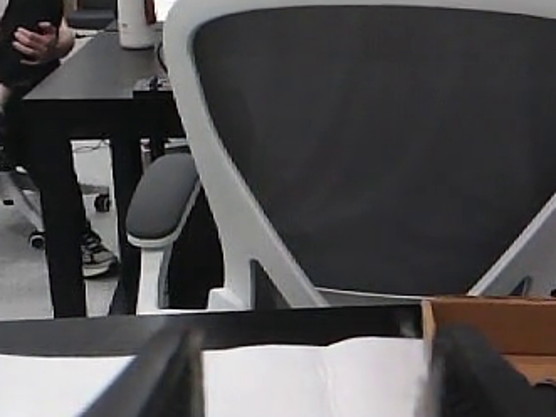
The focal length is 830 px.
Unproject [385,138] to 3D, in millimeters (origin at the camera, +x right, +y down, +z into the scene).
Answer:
(99, -64, 757)

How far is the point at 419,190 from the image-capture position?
0.78 metres

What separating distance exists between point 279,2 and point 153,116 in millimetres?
657

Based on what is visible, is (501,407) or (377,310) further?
(377,310)

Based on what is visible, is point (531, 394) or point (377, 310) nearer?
point (531, 394)

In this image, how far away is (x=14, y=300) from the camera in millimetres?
2292

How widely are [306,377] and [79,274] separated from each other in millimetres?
976

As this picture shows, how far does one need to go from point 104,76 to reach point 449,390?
1.44m

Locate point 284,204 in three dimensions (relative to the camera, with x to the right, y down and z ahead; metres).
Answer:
(0.007, -0.004, 0.802)

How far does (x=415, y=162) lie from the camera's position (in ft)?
2.52

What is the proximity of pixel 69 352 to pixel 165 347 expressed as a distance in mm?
494

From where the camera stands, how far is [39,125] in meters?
1.35

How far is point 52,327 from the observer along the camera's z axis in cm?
61.3

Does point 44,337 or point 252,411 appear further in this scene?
point 44,337

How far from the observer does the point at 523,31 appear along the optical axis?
2.312 feet

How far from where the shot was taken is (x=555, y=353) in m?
0.56

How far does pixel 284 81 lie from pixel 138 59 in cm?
95.3

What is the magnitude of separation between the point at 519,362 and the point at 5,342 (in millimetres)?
352

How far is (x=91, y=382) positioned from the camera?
21.16 inches

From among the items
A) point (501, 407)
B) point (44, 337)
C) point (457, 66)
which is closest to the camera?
point (501, 407)

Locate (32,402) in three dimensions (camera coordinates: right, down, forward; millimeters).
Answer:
(-148, 117, 518)

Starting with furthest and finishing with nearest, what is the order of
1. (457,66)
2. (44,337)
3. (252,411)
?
(457,66), (44,337), (252,411)

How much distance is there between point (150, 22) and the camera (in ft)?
5.86
